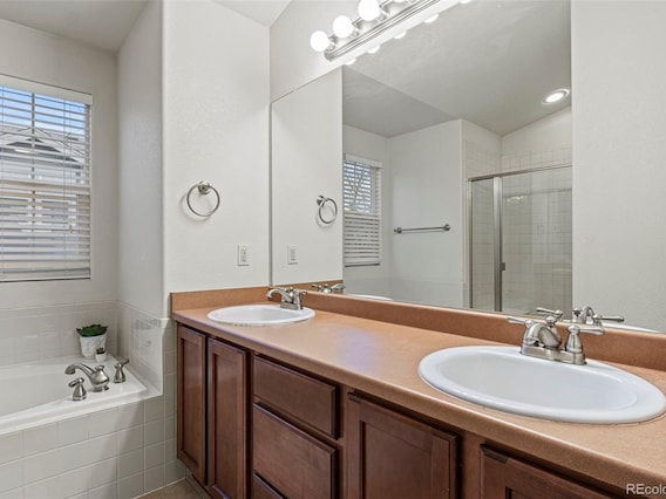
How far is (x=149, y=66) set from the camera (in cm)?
207

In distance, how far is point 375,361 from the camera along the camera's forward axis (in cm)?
105

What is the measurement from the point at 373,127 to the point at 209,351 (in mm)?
1270

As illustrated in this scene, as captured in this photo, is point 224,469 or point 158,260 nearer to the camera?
point 224,469

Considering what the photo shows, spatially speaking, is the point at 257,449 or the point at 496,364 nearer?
the point at 496,364

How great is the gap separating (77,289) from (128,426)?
114 centimetres

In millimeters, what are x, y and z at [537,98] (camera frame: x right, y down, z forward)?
(656, -484, 1214)

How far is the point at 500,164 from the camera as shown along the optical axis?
1.30 meters

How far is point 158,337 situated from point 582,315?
72.3 inches

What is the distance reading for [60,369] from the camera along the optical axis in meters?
2.26

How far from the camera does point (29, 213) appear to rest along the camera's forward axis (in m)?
2.30

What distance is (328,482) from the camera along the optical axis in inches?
41.1

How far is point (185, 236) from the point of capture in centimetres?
196

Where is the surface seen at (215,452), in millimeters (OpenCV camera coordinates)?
(-511, 881, 1615)

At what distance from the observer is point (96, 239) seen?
8.32 feet

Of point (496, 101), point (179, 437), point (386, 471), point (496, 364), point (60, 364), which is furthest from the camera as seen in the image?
point (60, 364)

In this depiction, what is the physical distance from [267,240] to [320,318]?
75cm

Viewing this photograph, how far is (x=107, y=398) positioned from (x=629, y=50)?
236 cm

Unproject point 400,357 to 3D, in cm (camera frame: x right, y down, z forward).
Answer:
(19, 31, 108)

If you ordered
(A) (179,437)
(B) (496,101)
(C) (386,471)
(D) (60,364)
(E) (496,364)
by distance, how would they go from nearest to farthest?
(C) (386,471) → (E) (496,364) → (B) (496,101) → (A) (179,437) → (D) (60,364)

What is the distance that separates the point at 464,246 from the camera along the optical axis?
4.68 ft

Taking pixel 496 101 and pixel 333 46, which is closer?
pixel 496 101

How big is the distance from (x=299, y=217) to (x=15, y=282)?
5.82 ft
